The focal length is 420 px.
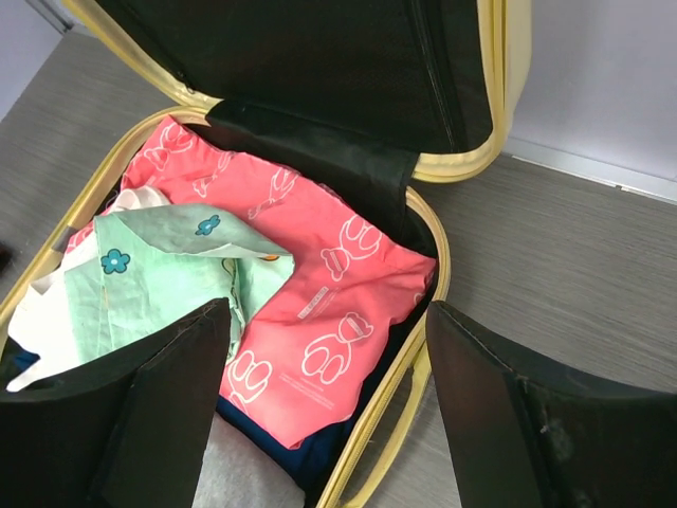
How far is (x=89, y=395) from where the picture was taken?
0.214 feet

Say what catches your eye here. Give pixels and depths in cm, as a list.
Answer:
- pink garment [317, 286]: 37.7 cm

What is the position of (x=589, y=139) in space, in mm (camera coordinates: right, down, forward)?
(263, -123, 422)

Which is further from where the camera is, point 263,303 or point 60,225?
point 60,225

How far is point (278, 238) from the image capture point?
0.39 m

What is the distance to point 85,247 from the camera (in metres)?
0.46

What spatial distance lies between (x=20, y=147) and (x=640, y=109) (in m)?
0.89

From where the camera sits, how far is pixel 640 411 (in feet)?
0.15

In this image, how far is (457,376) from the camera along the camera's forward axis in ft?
0.37

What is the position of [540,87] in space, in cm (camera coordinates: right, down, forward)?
(19.9, -16.4, 39.5)

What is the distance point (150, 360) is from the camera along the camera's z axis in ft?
0.29

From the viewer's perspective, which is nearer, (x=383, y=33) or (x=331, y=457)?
(x=383, y=33)

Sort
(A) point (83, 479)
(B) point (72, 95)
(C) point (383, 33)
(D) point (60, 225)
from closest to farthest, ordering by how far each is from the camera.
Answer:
(A) point (83, 479) → (C) point (383, 33) → (D) point (60, 225) → (B) point (72, 95)

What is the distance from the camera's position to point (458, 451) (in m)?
0.11

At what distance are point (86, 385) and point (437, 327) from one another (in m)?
0.10

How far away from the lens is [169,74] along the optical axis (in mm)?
495

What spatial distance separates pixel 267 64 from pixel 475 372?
0.36 m

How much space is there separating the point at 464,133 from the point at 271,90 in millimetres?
201
